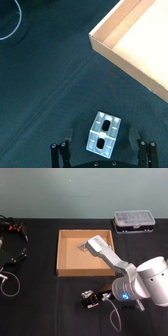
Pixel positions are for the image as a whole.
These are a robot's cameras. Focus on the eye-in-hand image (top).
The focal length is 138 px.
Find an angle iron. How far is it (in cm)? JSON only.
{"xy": [104, 137], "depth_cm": 16.7}
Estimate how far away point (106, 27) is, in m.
0.217
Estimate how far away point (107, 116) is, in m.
0.196
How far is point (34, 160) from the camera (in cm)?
19.6
